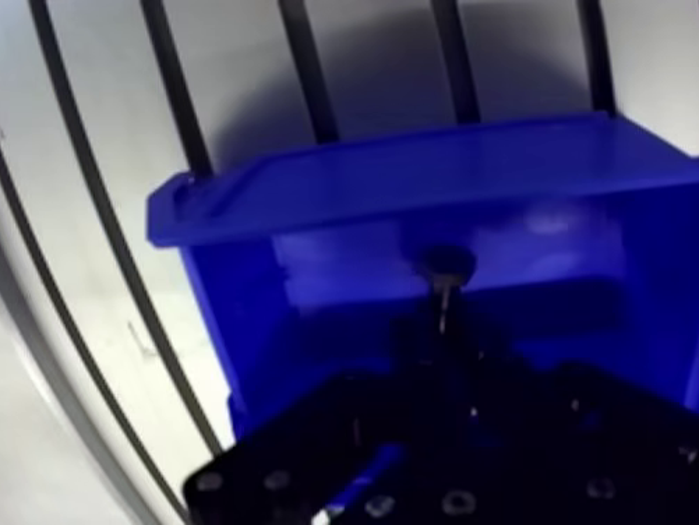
What depth would a depth sensor at the camera report for the bin at (455,158), in cm? No need to be exact. Just the number.

15

Estimate the real-world distance between the bolt at (447,265) and the spot at (126,351). (in cm) No need to be exact. Just the number.

17

Which is closer to where the photo was taken from, the spot at (126,351) or the bolt at (447,265)?

bolt at (447,265)

Which lies at the greater depth: the spot at (437,239) or the spot at (94,335)?

spot at (94,335)

